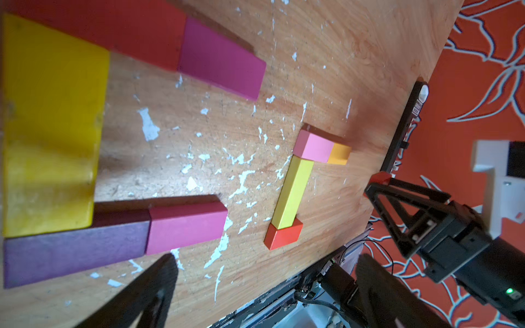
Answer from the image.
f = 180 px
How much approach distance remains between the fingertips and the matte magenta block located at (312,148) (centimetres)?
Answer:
13.7 centimetres.
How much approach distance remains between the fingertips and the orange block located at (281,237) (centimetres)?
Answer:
11.0 centimetres.
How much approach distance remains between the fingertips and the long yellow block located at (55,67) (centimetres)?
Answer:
2.2 centimetres.
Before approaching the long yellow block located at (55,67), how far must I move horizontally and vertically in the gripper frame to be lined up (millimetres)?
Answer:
87 millimetres to the left / 85 millimetres up.
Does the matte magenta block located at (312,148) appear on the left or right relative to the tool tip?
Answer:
Right.
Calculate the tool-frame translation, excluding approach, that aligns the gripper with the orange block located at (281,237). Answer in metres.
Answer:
0.022 metres to the right / 0.108 metres down.
